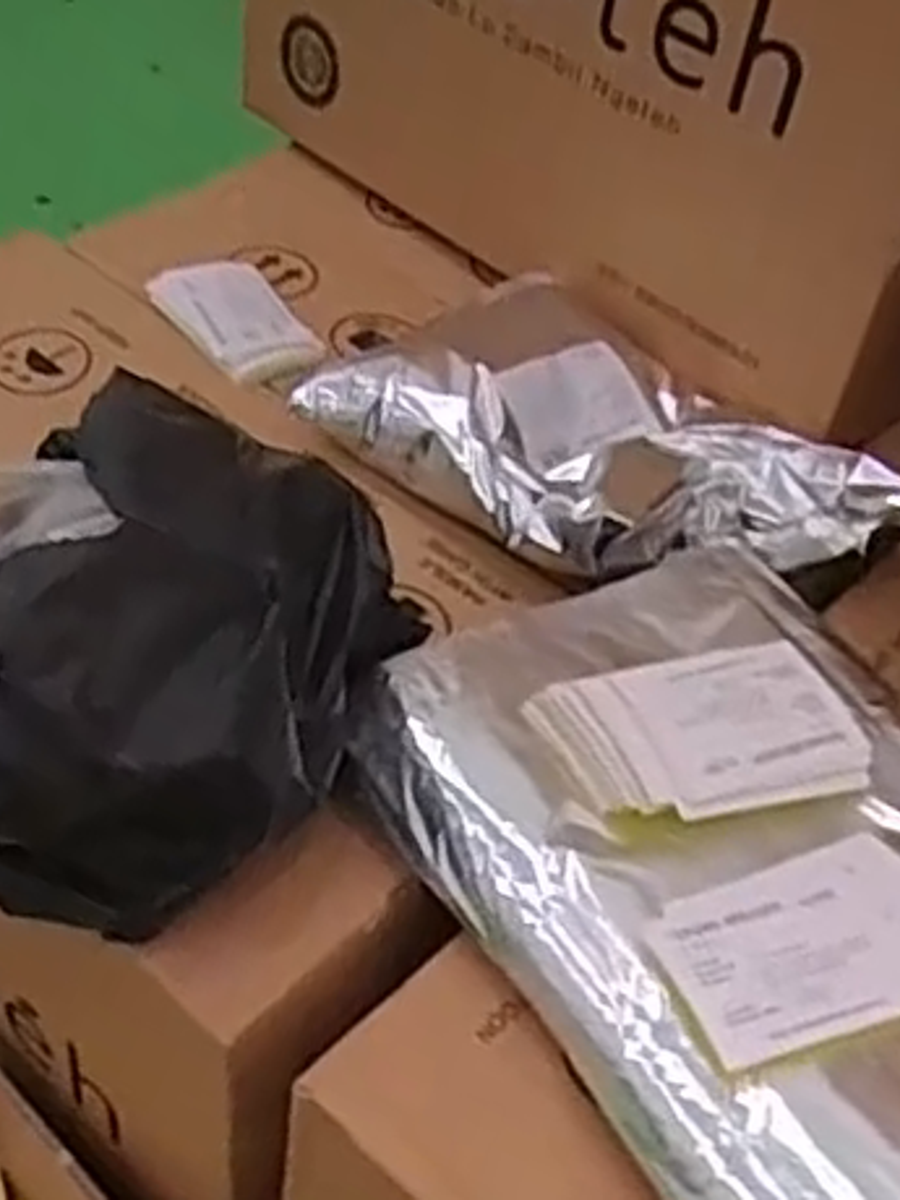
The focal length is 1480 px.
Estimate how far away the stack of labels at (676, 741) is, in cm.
53.7
